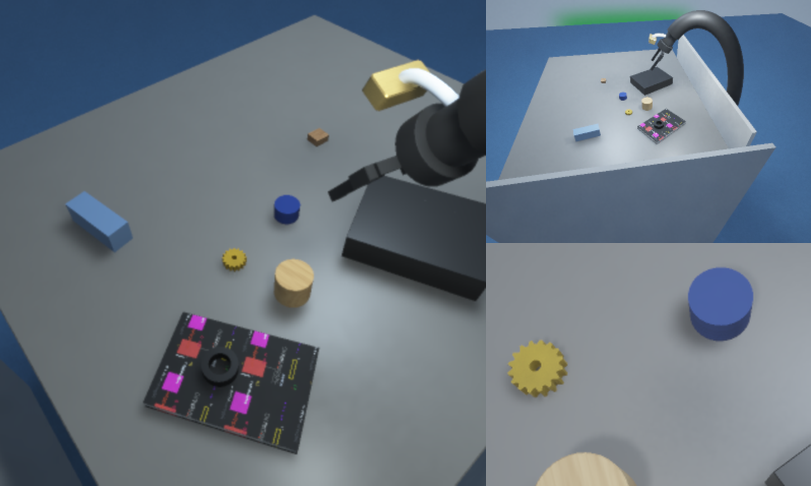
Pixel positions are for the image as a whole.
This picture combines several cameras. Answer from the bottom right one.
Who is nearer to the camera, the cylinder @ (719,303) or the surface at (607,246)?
The cylinder @ (719,303).
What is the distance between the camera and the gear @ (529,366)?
Approximately 37.9 cm.
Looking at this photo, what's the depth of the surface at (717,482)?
Approximately 34.4 cm.
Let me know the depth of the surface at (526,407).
Approximately 38.3 cm.
